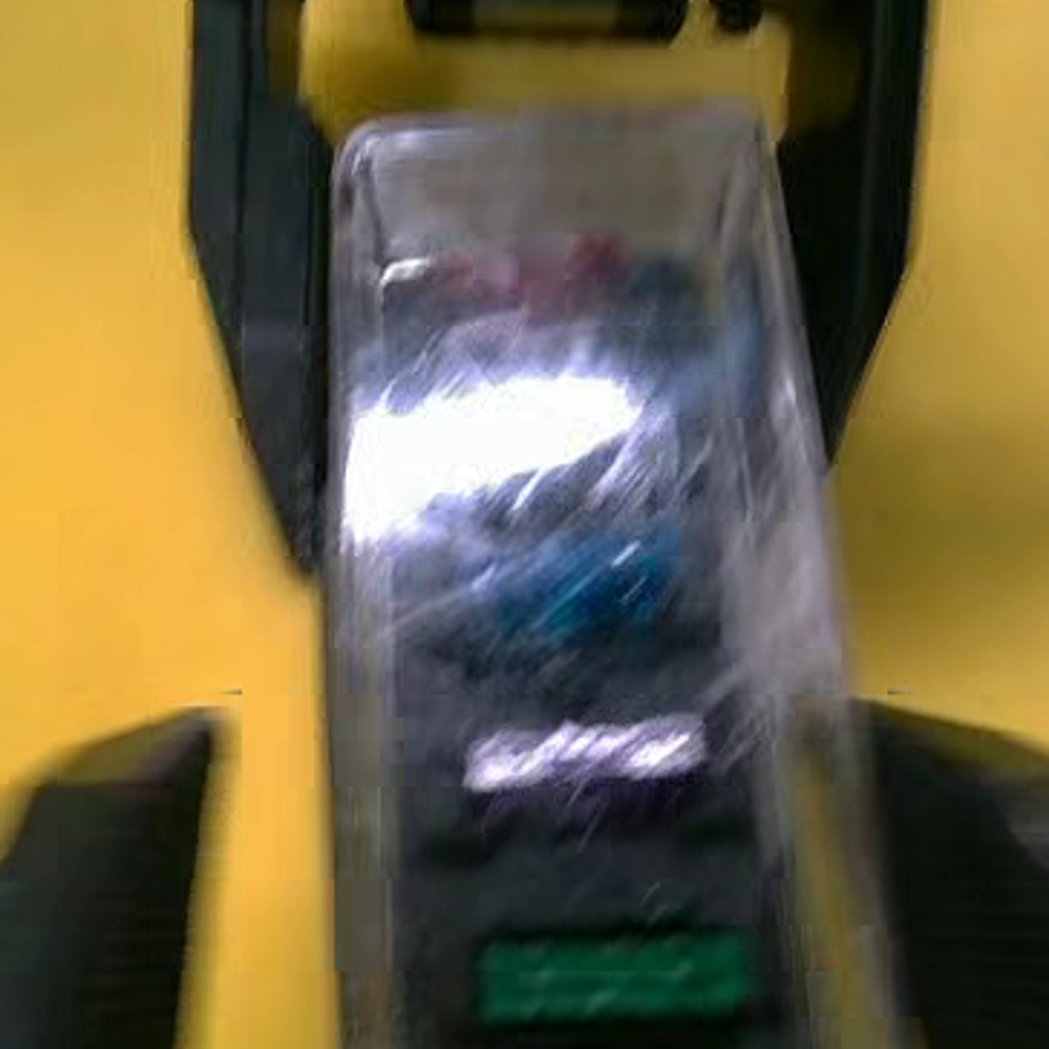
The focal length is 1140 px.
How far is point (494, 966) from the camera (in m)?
0.096
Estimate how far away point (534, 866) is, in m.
0.098
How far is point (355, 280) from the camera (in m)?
0.112
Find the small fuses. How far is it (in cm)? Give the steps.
Location: (615, 972)
Edge pixels: (333, 722), (846, 699)
Span in pixels = sqrt((846 - 333)**2 + (722 - 699)**2) = 514 px
Actual span ~ 4.4 cm
Distance = focal length * actual span / span in pixels = 1140 * 4.4 / 514 = 9.8 cm
